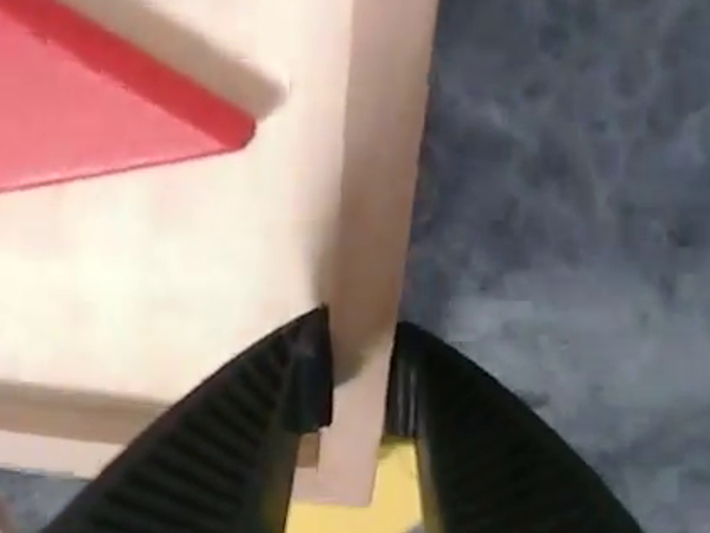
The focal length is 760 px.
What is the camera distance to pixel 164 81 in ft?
0.347

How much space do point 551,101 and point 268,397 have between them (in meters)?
0.056

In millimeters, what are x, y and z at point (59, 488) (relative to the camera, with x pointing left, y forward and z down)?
(66, 179, 49)

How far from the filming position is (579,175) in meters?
0.108

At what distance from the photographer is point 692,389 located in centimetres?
13.3

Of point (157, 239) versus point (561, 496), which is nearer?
point (561, 496)

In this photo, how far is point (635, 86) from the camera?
0.321 feet

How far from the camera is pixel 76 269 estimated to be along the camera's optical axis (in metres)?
0.129

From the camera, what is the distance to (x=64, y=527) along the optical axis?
0.278 feet

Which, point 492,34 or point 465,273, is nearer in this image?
point 492,34

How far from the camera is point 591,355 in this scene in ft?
0.430

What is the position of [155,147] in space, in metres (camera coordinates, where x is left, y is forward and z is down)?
(0.028, 0.108, -0.017)

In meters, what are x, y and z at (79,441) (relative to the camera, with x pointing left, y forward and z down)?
(0.048, 0.138, 0.030)

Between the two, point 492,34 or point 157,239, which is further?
point 157,239

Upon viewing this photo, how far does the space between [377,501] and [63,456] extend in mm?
62

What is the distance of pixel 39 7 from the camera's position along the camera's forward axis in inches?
3.99

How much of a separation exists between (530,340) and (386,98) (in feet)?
0.178

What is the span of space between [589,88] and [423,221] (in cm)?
3.2

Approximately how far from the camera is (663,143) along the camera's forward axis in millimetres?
103

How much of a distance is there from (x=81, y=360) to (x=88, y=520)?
5.9 centimetres

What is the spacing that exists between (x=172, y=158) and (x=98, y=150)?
10 mm
